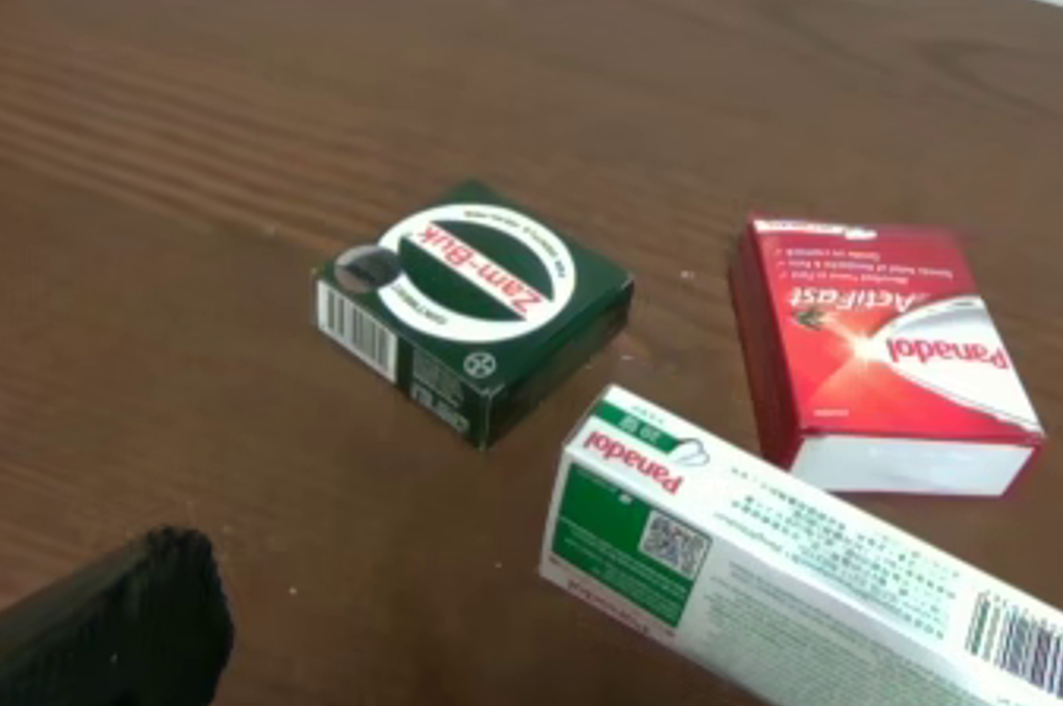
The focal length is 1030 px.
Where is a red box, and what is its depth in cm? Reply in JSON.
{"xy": [884, 386], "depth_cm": 28.1}
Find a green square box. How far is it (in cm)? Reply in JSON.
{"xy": [471, 304], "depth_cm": 27.9}
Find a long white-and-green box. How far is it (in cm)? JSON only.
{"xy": [906, 653], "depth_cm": 20.0}
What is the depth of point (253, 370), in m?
0.28
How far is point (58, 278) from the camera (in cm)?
29.2
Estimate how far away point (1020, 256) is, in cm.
39.0
